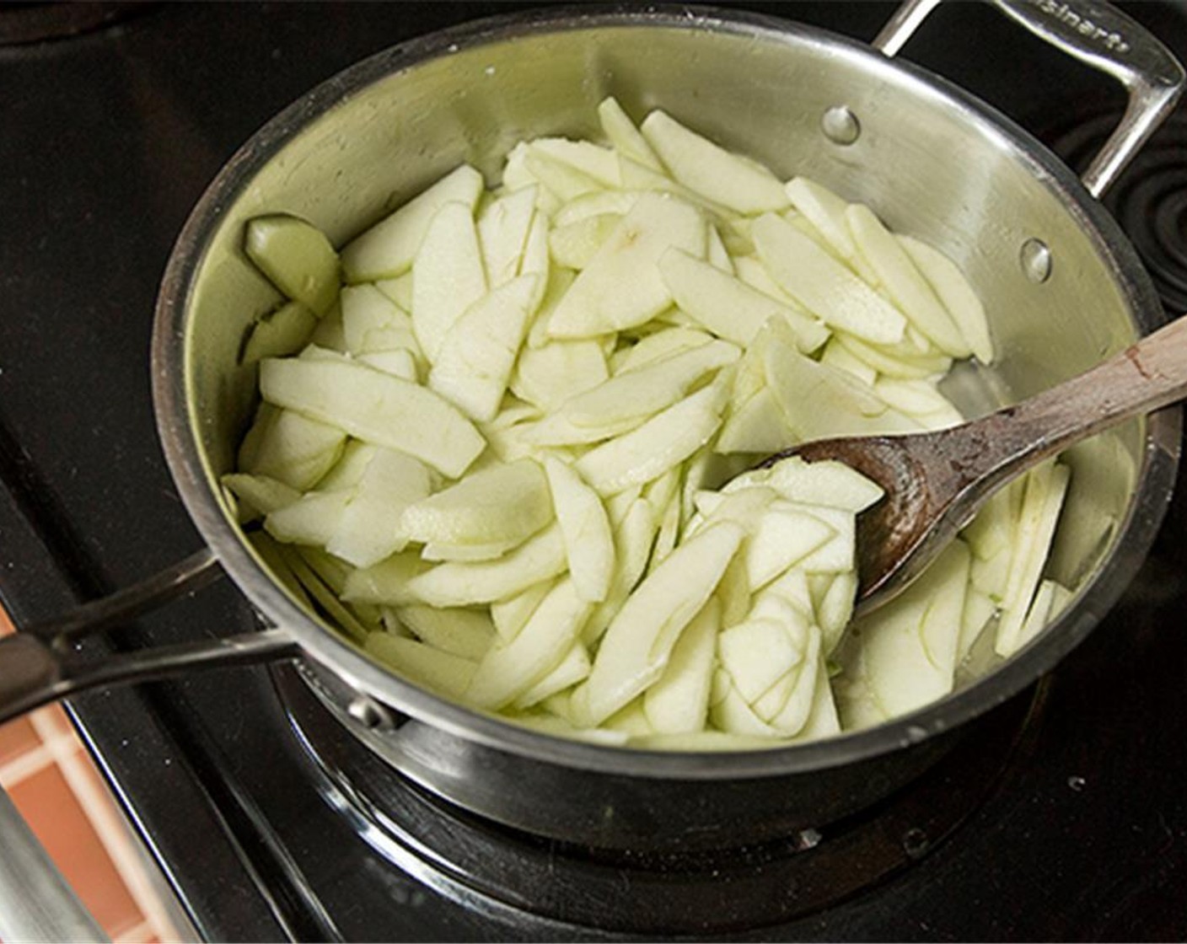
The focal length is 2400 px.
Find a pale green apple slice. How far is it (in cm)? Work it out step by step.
Pixel: (374, 409)
Edges: (260, 366), (480, 449)
Size in pixels = sqrt((480 - 260)^2 + (449 - 366)^2) = 235 px
Real size ≈ 6.6 cm
Distance from the camera = focal length * real size / size in pixels = 2400 * 6.6 / 235 = 67.4 cm
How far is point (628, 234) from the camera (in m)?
0.713
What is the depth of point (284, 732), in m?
0.647
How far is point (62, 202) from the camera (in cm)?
75.2
